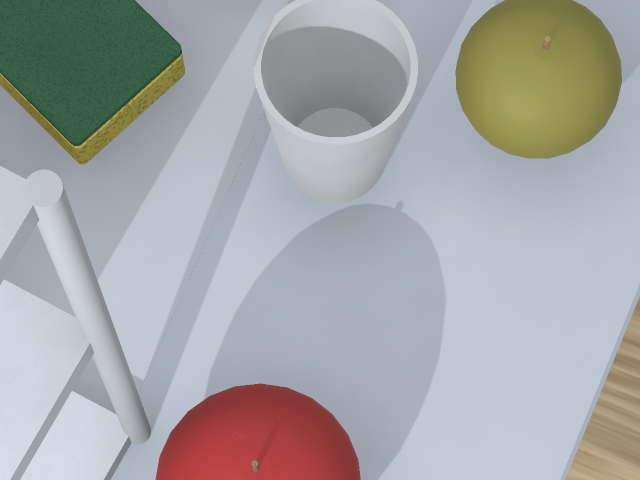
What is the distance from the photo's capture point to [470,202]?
988 mm

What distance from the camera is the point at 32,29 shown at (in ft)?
3.21

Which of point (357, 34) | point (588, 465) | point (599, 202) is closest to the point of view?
point (357, 34)

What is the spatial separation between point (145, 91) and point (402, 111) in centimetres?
14.2

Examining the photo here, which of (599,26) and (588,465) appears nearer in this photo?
(599,26)

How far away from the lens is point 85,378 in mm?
966

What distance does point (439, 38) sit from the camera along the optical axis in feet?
3.31

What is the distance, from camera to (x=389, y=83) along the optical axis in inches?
37.09

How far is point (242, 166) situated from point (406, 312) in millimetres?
97

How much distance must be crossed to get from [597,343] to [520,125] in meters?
0.10

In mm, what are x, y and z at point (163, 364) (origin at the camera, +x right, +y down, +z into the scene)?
(-67, 53, 968)

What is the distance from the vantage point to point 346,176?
3.085ft

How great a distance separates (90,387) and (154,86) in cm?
13.4

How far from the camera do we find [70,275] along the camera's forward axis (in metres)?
0.71

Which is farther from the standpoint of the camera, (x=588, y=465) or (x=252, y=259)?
(x=588, y=465)

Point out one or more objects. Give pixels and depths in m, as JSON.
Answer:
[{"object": "cup", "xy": [335, 92], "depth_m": 0.982}]

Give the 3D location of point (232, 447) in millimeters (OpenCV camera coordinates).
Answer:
(-34, 81, 881)

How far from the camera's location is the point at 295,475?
2.881 feet
